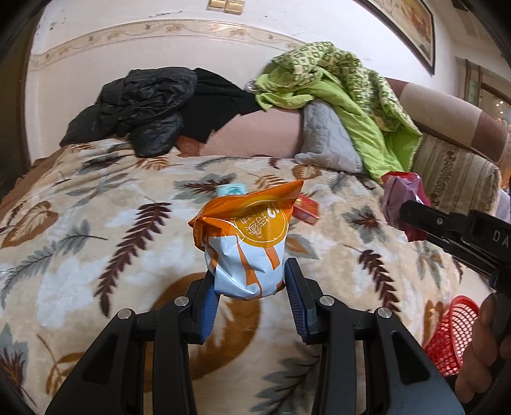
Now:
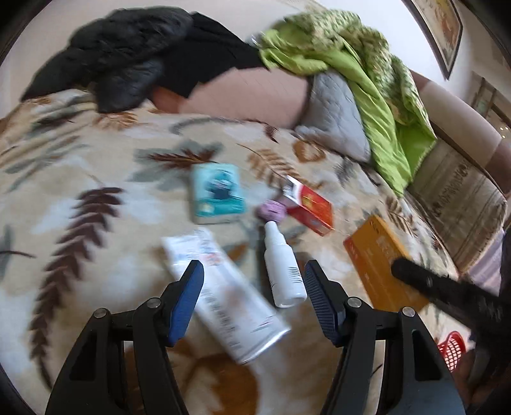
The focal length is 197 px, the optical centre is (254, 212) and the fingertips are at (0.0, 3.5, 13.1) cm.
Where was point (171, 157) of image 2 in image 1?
[201, 185]
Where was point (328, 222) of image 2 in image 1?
[315, 214]
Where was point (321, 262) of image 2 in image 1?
[311, 240]
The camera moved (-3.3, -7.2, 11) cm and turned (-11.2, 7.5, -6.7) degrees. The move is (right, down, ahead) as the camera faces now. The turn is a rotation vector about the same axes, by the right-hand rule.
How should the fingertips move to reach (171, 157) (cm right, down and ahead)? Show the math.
Match in image 1: (201, 185)
Lens distortion: too large to triangulate
Estimated depth ≈ 27.3 cm
Right of the camera ≈ -12.7 cm
Down from the camera ≈ -8.4 cm
From the fingertips = (right, down, depth) - fingertips = (-12.7, -8.4, 27.3) - (0.0, 3.5, 13.1) = (-12.7, -11.9, 14.2) cm
Between the fingers? no
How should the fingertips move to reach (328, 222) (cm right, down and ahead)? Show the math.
Match in image 1: (315, 214)
Lens distortion: small
With the camera's turn undone = (315, 214) rotated by (11.2, -7.5, 6.7) degrees = (290, 181)
Shift in y = 181 - 222 = -41 px
Pixels from centre = 181 - 212 = -31 px
Depth = (focal length × move down - pixels from centre × move ahead) / shift = (197 × (-7.2) - (-31) × 11) / (-41) = (-1418.4 - (-341)) / (-41) = -1077.4 / (-41) = 26.3 cm
Right of the camera ≈ 10.4 cm
Down from the camera ≈ 1.4 cm
From the fingertips = (right, down, depth) - fingertips = (10.4, 1.4, 26.3) - (0.0, 3.5, 13.1) = (10.4, -2.1, 13.2) cm
Between the fingers? no
